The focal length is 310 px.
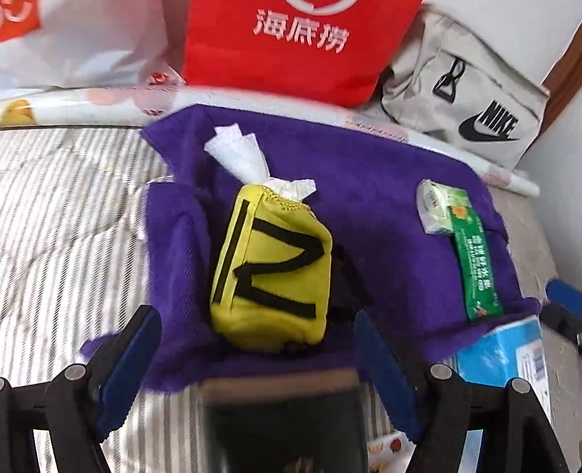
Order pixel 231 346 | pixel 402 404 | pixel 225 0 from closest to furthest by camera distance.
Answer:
pixel 402 404, pixel 231 346, pixel 225 0

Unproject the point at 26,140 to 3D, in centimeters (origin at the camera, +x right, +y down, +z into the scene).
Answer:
(-24.8, -9.1, 19.8)

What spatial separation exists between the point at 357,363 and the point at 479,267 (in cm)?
19.8

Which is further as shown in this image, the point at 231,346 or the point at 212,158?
the point at 212,158

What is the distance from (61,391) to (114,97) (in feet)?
0.804

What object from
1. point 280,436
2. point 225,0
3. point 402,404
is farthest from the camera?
point 225,0

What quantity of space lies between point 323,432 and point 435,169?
30.1cm

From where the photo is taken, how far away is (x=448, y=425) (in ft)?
0.184

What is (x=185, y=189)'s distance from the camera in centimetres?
17.9

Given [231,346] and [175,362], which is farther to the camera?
[231,346]

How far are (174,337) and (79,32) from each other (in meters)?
0.243

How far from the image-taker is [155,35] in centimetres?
23.3

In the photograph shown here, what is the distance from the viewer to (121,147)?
23.2cm

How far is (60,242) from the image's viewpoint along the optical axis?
17.6cm

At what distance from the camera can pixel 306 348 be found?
0.171 m

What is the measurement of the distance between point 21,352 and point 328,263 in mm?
220

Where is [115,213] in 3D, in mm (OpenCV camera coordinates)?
(-132, -17, 203)

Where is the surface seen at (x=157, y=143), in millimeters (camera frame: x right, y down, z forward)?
(-106, -75, 220)

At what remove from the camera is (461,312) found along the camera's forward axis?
0.259 m

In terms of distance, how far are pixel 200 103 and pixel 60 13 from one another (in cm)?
14.9

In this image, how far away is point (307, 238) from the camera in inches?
8.20

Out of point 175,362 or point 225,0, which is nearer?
point 175,362

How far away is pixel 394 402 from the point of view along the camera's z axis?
0.250 feet
